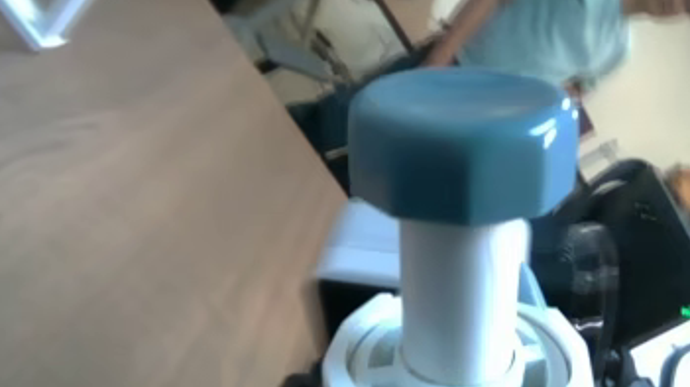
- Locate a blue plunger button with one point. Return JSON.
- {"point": [462, 148]}
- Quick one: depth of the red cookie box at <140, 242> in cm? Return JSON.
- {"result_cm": null}
